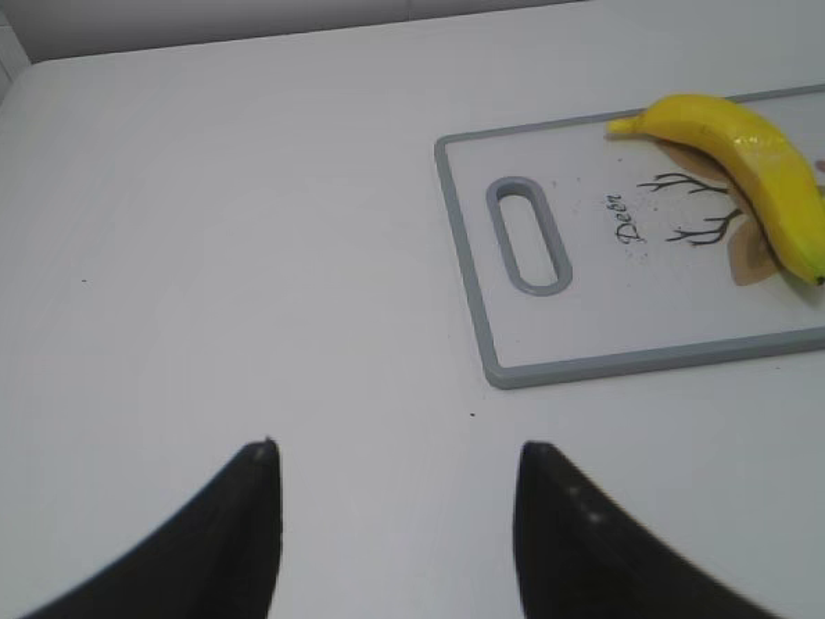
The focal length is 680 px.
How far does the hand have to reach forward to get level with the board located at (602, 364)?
25.1 cm.
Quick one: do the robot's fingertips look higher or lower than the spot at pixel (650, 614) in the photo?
Higher.
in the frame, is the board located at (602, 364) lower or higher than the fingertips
Higher.
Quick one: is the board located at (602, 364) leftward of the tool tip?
No.
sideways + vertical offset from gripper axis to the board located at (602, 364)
11.9 cm to the right, 8.9 cm down.
